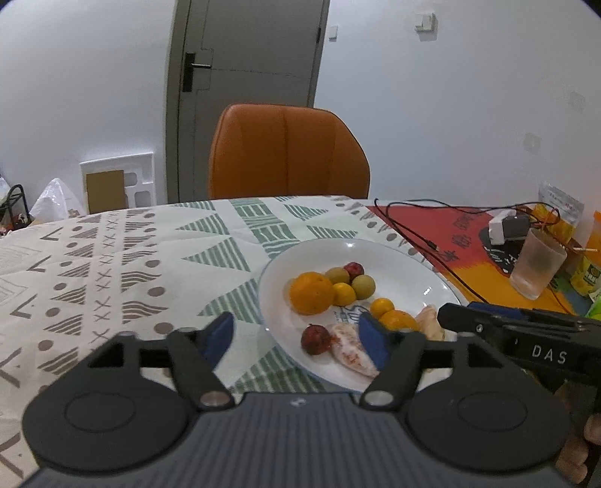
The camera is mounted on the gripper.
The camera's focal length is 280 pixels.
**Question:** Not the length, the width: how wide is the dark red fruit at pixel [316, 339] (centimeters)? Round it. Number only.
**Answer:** 3

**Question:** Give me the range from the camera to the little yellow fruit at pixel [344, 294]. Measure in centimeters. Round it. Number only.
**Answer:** 28

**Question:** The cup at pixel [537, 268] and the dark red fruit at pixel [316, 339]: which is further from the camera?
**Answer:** cup

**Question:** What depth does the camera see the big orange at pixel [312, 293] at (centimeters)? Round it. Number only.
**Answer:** 25

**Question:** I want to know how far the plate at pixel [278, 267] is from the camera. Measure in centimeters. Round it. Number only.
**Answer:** 28

